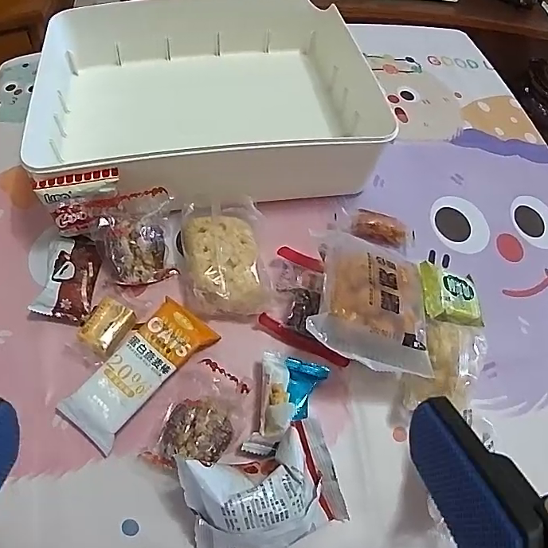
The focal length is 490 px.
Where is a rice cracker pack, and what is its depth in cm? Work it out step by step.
Position in the image: (219, 264)
Edges: (214, 206), (229, 320)
Span in the image = sqrt((229 - 214)^2 + (320 - 206)^2) = 115 px
Real span: about 9.4 cm
Distance = focal length * real span / span in the image = 490 * 9.4 / 115 = 40.1 cm
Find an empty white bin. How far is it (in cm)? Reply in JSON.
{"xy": [205, 101], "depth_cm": 50.6}
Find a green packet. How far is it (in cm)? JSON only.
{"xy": [452, 292], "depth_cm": 35.7}
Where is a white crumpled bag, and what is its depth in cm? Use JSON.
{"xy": [253, 503], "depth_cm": 25.7}
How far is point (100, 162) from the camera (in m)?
0.36
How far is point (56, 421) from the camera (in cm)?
34.6
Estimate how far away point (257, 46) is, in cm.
53.8
